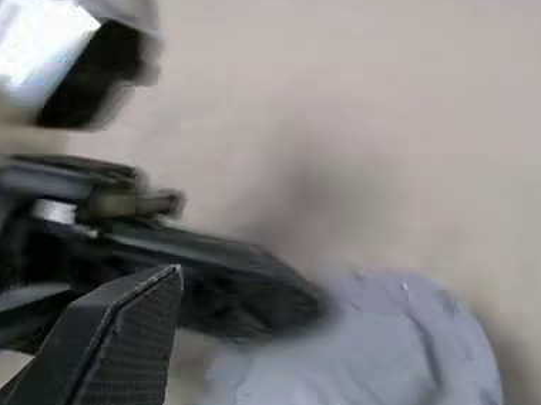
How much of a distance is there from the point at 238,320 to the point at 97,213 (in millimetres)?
51

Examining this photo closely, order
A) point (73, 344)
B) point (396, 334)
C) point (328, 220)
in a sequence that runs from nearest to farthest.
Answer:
1. point (73, 344)
2. point (396, 334)
3. point (328, 220)

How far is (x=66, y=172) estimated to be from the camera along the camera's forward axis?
0.165 metres

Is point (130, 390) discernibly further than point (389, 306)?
No

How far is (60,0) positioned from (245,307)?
0.340 feet

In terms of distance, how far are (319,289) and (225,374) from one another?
39 millimetres

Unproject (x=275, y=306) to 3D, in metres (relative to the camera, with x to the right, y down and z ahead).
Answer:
(0.002, 0.030, 0.159)

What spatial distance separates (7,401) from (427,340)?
0.386 ft

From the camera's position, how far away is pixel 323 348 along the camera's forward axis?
0.515ft

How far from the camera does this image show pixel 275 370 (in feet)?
0.515

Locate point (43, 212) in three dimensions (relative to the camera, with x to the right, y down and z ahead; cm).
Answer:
(-6.6, 0.3, 17.0)

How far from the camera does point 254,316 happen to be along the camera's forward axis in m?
0.160

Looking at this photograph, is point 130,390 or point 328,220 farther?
point 328,220

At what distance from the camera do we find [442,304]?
16.3cm

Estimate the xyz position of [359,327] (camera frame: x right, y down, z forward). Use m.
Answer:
(0.026, 0.036, 0.160)

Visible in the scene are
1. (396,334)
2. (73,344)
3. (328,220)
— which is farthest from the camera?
(328,220)

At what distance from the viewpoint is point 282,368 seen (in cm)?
15.6

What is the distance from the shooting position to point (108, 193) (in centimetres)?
16.8

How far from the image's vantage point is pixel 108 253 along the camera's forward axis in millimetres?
168

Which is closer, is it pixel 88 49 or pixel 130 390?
pixel 130 390

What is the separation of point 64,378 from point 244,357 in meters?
0.105

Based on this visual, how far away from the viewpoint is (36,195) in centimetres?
16.7
